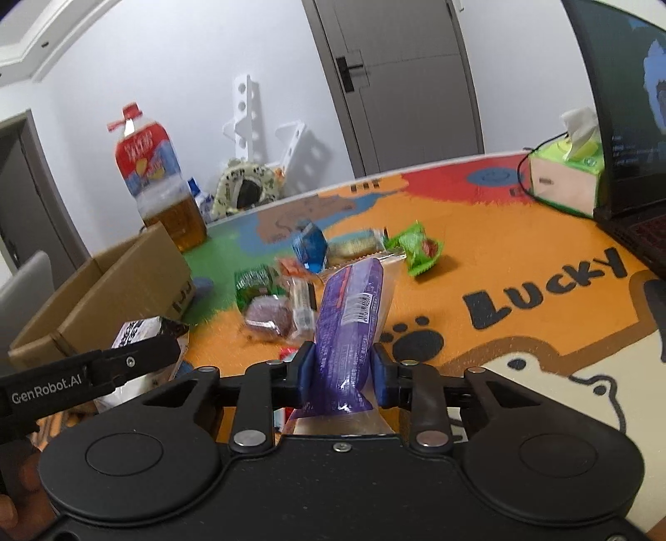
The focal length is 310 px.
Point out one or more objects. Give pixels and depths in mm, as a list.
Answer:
- long purple snack pack (350, 316): 137 mm
- tissue box (566, 179): 266 mm
- mat (520, 325): 191 mm

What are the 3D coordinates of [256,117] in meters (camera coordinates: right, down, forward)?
(-0.530, -0.974, 1.695)

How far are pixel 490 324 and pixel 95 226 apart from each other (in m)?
2.99

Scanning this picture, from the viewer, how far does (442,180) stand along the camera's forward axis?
0.45 metres

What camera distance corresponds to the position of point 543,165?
0.944 feet

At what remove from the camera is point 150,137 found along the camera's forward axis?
1.335 feet

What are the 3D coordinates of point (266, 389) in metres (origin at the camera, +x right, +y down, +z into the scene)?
(-0.021, 0.031, 0.079)

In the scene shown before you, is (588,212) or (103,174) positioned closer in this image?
(588,212)

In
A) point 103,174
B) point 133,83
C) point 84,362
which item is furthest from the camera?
point 103,174

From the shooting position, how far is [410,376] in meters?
0.09

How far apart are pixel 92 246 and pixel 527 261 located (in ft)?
10.46

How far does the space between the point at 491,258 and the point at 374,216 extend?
0.18 metres

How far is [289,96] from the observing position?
1629 millimetres

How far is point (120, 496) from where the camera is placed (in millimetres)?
32

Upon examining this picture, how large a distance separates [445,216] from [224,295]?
0.903 ft

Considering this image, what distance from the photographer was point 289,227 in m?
0.46

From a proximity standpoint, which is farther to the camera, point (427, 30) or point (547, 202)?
point (427, 30)

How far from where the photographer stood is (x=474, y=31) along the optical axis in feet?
3.87
